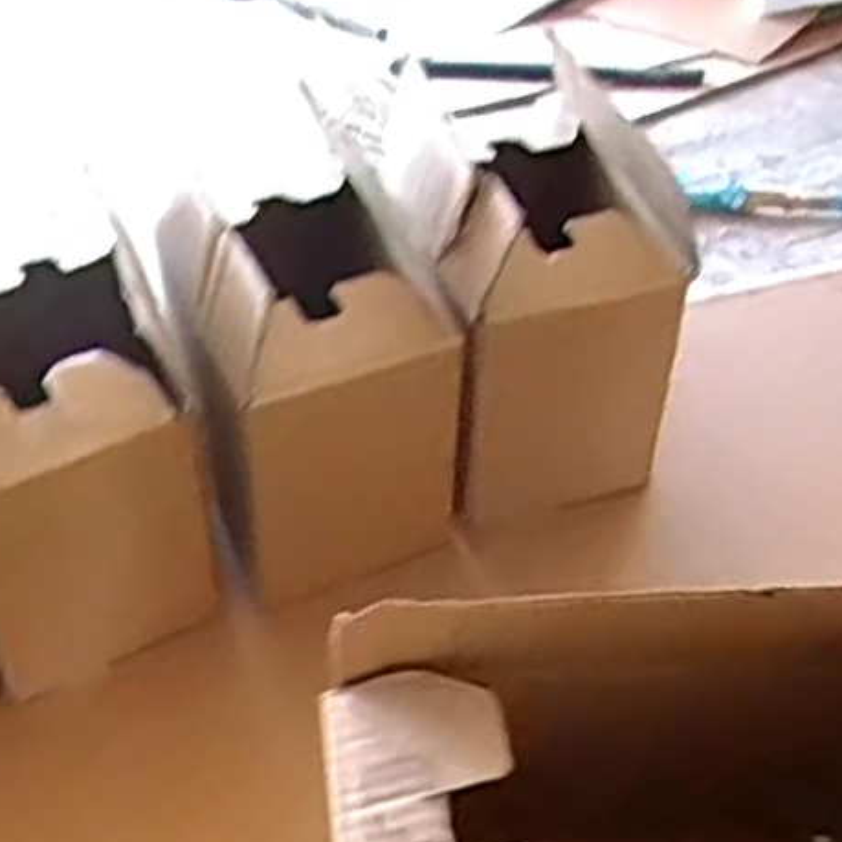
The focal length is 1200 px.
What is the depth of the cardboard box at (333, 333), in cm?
73.1
